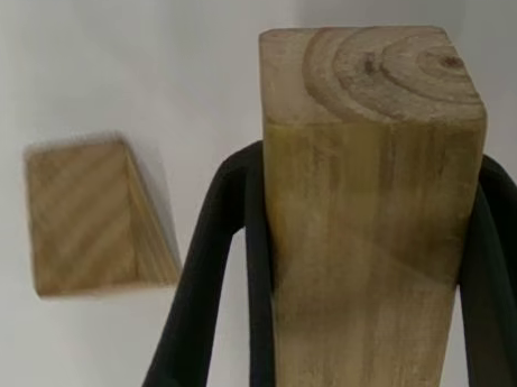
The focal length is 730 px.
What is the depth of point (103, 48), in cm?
15.6
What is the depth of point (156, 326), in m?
0.21
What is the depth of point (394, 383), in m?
0.12
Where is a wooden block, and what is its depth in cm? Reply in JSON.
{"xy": [374, 112], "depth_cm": 9.6}
